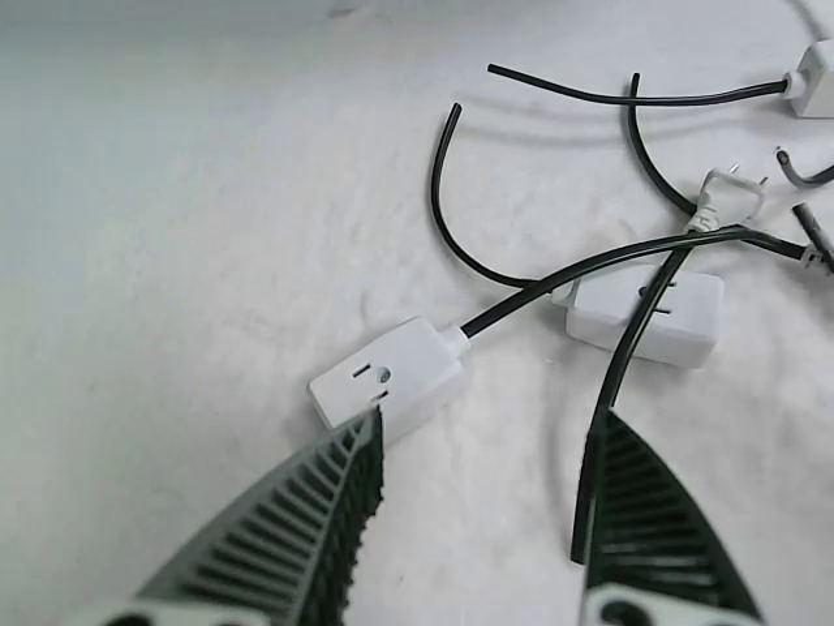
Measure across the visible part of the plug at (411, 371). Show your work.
Real size ≈ 5.0 cm
Opposite edges: (329, 427), (465, 336)
Size in pixels = √((465 − 329)² + (427 − 336)²) = 164 px
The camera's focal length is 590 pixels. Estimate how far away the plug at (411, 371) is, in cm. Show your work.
Depth = focal length × real size ÷ size in pixels = 590 × 5.0 ÷ 164 = 18.0 cm
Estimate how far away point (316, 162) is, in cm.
24.0
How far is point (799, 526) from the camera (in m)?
0.17
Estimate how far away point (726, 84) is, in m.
0.24
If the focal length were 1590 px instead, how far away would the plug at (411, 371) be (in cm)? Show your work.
Depth = focal length × real size ÷ size in pixels = 1590 × 5.0 ÷ 164 = 48.5 cm
